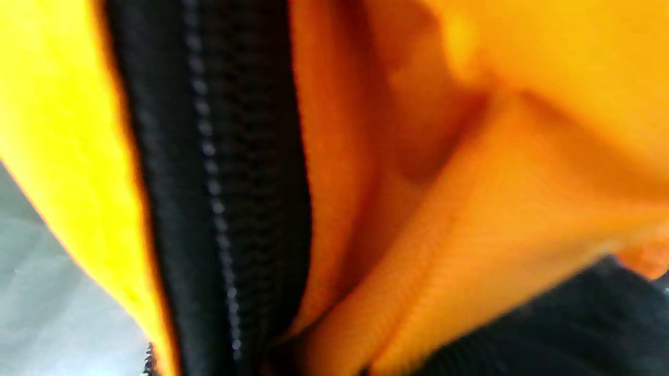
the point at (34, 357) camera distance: 42.8 cm
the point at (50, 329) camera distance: 43.6 cm
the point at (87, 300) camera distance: 46.1 cm
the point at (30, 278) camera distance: 41.8 cm
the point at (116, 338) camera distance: 49.4 cm
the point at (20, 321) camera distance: 41.4 cm
